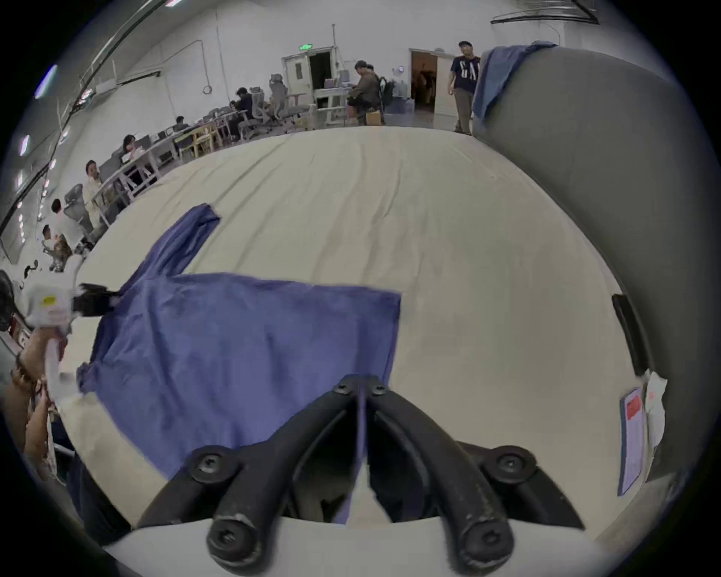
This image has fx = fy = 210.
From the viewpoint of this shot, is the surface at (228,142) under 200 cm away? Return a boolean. false
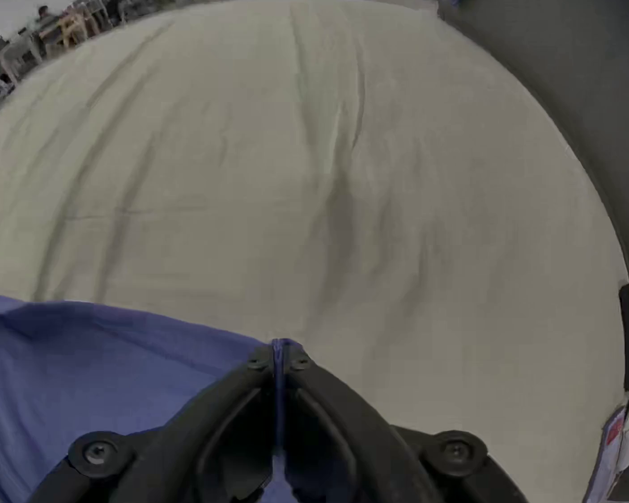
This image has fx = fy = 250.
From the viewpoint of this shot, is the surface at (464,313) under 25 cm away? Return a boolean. true
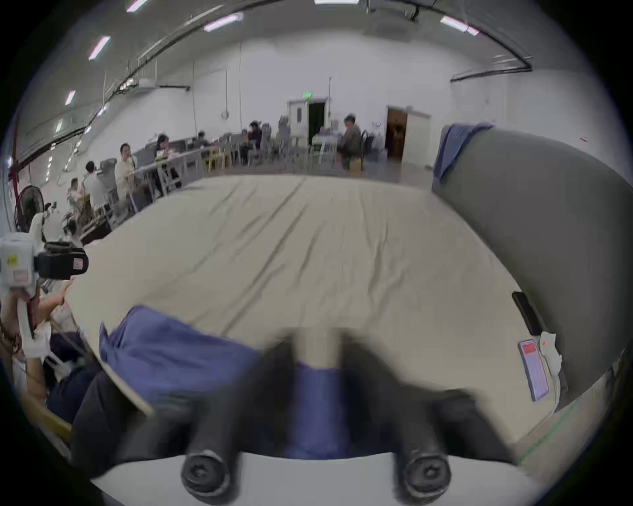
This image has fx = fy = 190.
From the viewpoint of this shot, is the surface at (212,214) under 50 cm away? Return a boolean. false
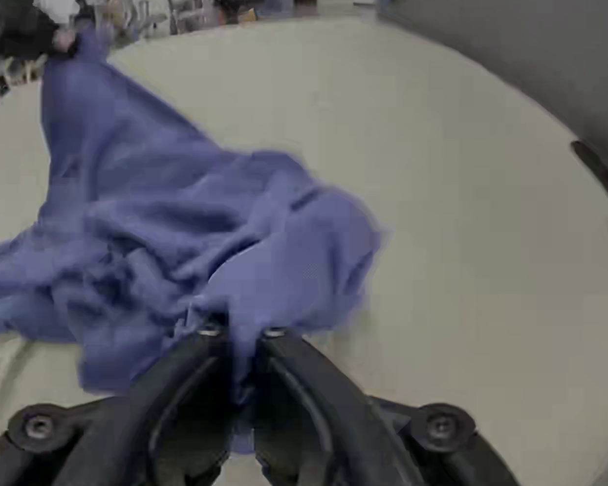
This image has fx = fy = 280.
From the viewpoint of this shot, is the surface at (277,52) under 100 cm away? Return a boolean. true
